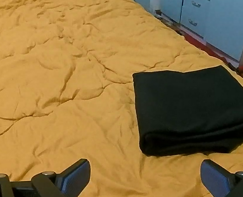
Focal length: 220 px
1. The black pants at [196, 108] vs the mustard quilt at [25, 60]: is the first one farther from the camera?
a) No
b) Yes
a
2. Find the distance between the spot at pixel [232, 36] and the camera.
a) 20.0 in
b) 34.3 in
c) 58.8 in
c
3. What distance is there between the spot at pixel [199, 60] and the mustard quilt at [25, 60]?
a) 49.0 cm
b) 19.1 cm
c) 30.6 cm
a
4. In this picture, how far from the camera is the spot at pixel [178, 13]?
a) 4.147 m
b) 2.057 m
b
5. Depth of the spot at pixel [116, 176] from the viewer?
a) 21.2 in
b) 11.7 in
b
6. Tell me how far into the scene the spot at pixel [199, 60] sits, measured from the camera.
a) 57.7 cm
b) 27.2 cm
a
